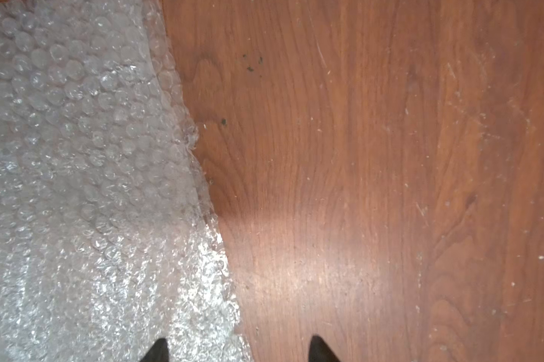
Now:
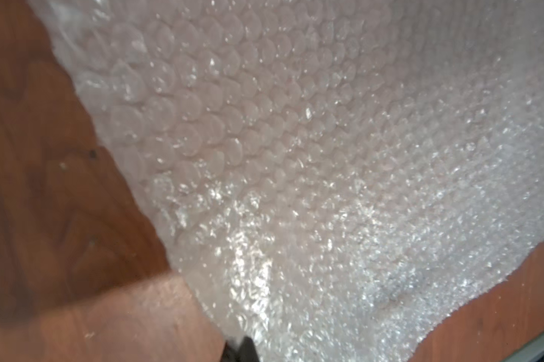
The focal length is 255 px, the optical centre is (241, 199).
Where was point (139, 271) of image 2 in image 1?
[242, 208]
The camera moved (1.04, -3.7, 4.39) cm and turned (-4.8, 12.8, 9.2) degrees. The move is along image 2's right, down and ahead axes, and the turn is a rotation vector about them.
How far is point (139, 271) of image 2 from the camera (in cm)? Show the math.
Match in image 1: (242, 208)
Lens distortion: small
Without the rotation = (242, 208) rotated by (4.8, -12.8, -9.2) degrees = (184, 191)
Parallax in y = 191 − 271 = -80 px
Pixels from centre = 191 − 199 = -8 px
Depth = (focal length × move down − pixels from centre × move ahead) ÷ parallax = (255 × (-3.7) − (-8) × 4.39) ÷ (-80) = (-943.5 − (-35.12)) ÷ (-80) = -908.38 ÷ (-80) = 11.4 cm
